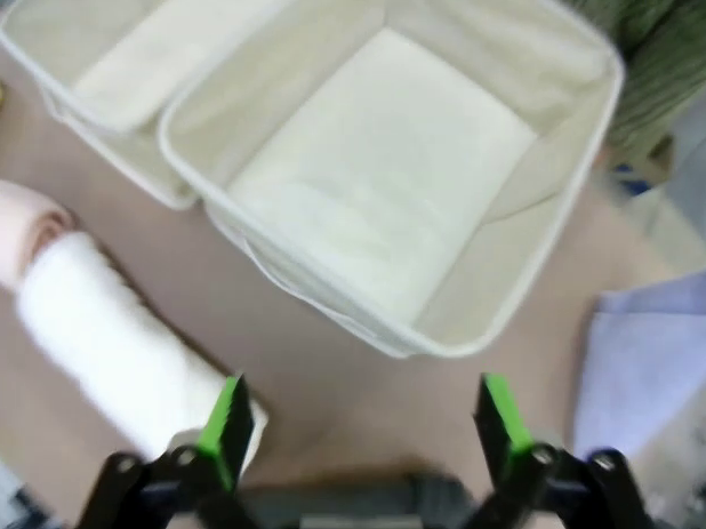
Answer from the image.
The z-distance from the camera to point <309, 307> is 337 mm.
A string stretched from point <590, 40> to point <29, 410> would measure 585 mm.
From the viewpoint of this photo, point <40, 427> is 286 mm away.
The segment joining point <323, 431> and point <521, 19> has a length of 379 mm.
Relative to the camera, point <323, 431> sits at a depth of 322 mm.
